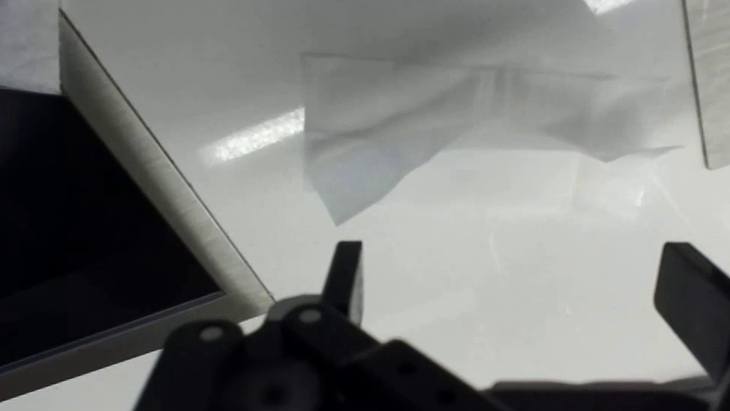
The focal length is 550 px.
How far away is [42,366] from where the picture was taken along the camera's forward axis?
27.6 cm

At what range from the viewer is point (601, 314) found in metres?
0.238

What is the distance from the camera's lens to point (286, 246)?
22.8 centimetres

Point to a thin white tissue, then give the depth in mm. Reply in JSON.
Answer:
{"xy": [387, 109], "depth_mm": 192}

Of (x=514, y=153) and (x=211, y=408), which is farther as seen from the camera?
(x=514, y=153)

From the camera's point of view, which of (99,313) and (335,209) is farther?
(99,313)

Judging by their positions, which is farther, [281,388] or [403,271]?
[403,271]

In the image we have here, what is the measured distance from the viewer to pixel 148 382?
0.097 m

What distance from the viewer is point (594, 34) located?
172 mm

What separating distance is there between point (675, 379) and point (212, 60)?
25.3 cm

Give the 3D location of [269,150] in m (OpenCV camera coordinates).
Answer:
(-0.035, -0.020, 0.204)

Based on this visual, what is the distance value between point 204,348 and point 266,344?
0.014 metres

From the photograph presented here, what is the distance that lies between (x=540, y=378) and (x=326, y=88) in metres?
0.176

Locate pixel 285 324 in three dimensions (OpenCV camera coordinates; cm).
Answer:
(-1.6, 2.4, 11.3)

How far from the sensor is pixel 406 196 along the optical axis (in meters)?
0.211

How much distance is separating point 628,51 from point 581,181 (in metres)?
0.050

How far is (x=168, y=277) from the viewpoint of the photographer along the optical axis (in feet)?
0.797

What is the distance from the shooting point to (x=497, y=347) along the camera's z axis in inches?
9.99
